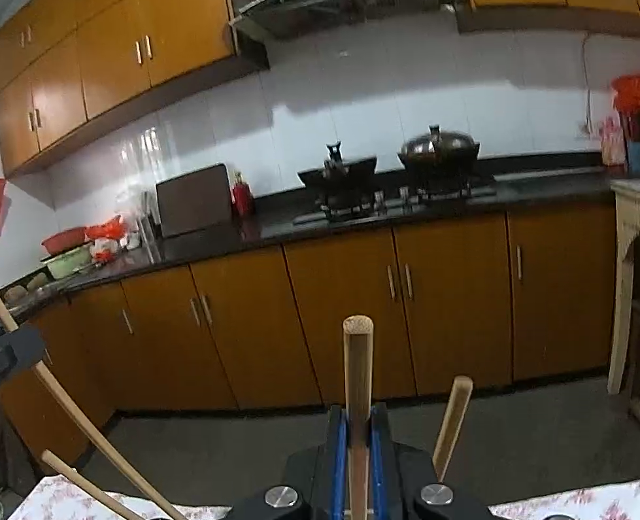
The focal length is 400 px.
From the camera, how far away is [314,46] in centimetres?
168.3

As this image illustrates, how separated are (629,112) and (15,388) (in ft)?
9.430

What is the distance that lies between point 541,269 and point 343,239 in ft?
2.214

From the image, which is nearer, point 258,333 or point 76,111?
point 258,333

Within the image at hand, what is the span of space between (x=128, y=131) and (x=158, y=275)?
1.016 meters

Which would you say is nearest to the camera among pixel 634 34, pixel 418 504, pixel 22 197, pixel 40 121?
pixel 418 504

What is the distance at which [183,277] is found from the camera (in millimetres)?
1480

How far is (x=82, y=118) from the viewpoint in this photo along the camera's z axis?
161.5cm

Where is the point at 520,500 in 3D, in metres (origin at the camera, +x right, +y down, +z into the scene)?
(0.557, 0.663, 0.878)

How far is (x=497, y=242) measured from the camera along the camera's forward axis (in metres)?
1.216

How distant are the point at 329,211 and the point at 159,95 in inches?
38.65

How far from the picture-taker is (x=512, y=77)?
1.533 metres

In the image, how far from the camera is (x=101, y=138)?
2.033 m

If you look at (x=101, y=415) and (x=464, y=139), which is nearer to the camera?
(x=464, y=139)

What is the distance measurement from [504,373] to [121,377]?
66.53 inches

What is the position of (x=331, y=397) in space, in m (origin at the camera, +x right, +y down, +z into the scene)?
(0.041, 0.533, 1.513)

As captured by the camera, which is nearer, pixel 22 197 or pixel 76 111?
pixel 76 111

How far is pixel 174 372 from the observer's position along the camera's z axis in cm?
162.8

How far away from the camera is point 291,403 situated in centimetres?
156.2

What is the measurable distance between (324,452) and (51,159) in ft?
8.372

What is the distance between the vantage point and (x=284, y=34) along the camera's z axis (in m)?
1.611

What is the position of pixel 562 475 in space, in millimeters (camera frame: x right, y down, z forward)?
(710, 619, 903)

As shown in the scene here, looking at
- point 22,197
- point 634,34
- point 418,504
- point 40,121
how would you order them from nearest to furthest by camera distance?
point 418,504, point 634,34, point 40,121, point 22,197
